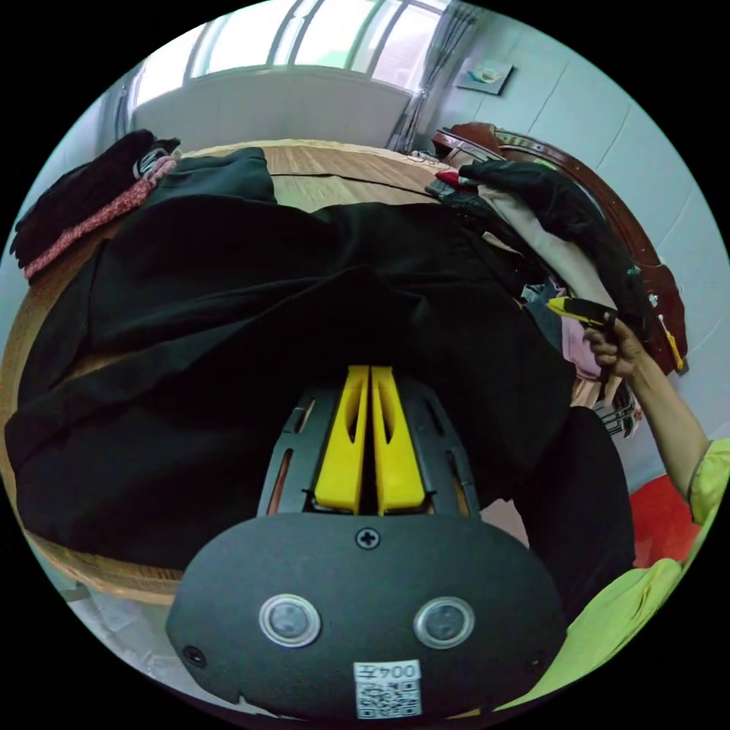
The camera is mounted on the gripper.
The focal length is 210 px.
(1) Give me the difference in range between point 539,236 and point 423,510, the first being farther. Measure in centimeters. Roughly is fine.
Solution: 31 cm
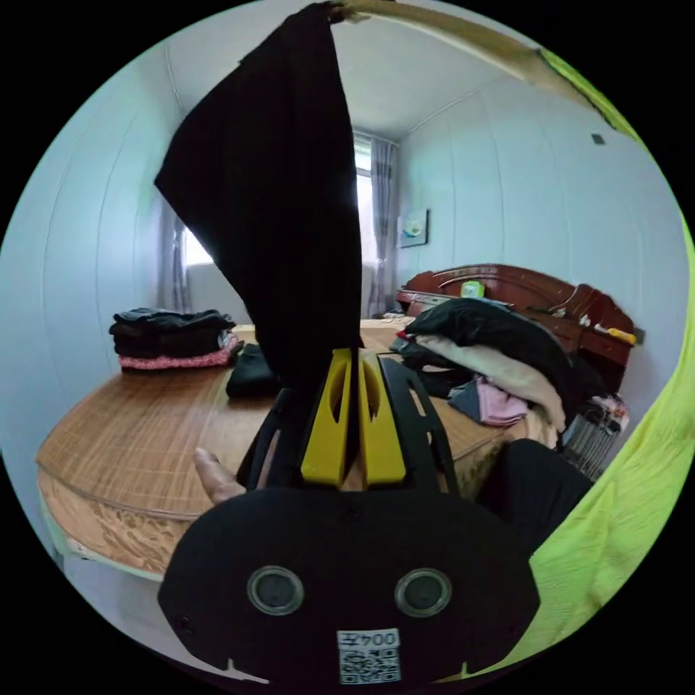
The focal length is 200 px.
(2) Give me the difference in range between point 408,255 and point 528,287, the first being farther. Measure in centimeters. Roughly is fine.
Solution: 131 cm
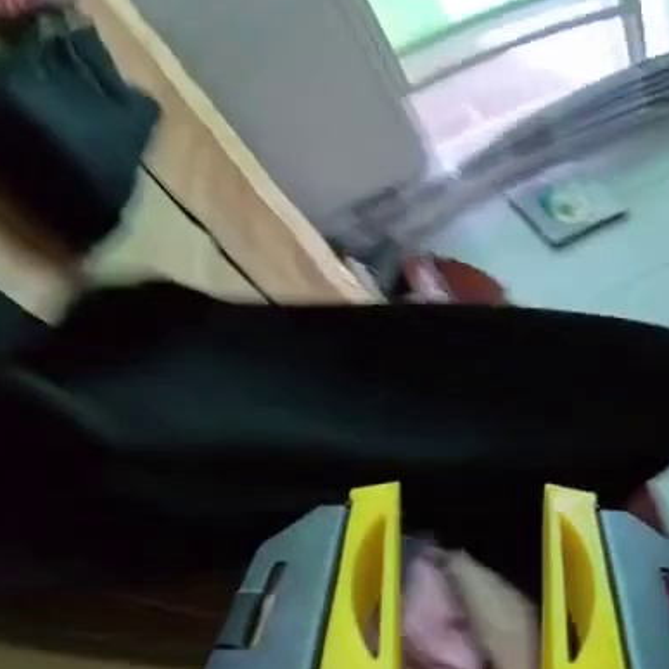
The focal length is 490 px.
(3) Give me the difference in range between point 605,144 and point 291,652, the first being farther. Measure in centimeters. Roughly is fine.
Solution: 249 cm
